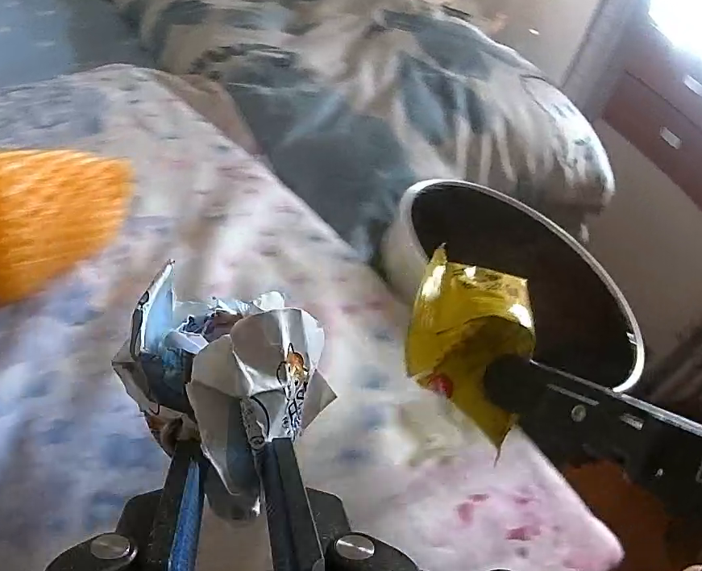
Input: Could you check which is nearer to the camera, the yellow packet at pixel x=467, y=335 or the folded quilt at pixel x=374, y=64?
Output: the yellow packet
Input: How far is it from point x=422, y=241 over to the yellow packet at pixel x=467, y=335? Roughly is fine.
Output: 0.22 m
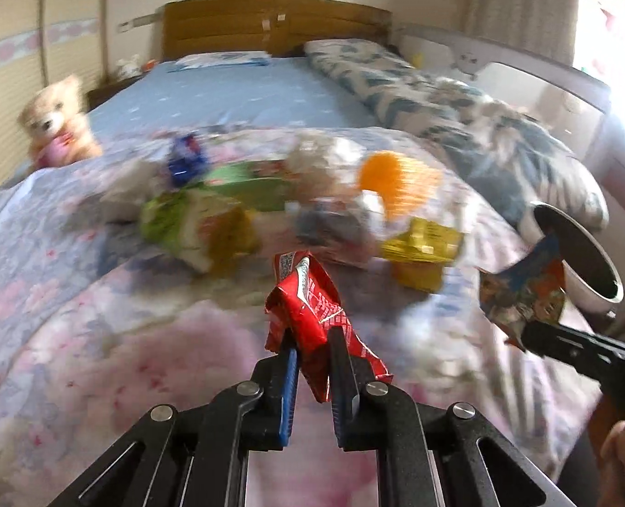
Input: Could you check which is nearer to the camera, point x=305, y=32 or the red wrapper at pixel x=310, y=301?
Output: the red wrapper at pixel x=310, y=301
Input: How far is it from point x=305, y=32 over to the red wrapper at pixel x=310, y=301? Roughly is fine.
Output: 2.35 m
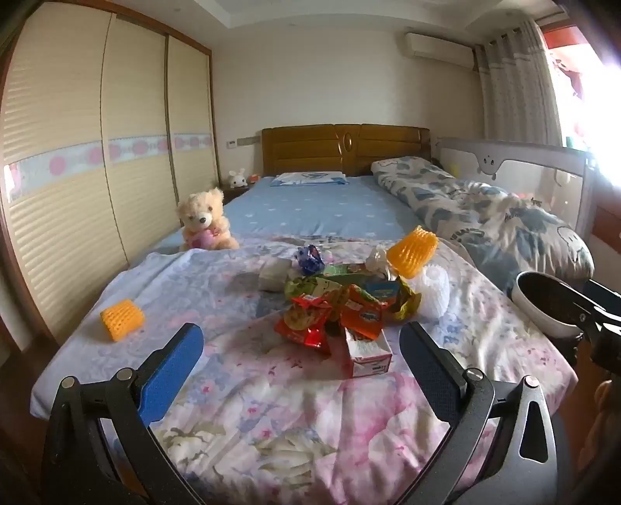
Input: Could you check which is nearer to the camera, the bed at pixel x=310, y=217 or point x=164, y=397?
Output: point x=164, y=397
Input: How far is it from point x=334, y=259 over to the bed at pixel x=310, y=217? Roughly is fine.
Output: 0.63 m
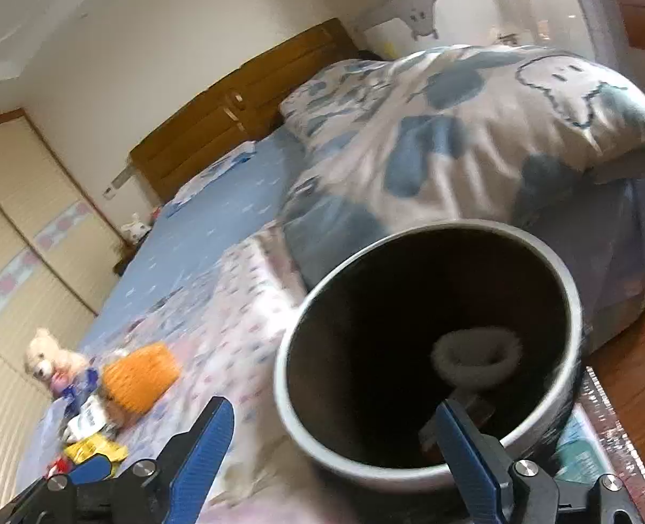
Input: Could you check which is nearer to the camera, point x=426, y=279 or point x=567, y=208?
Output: point x=426, y=279
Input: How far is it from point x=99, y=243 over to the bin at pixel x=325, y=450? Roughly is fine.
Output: 2.77 m
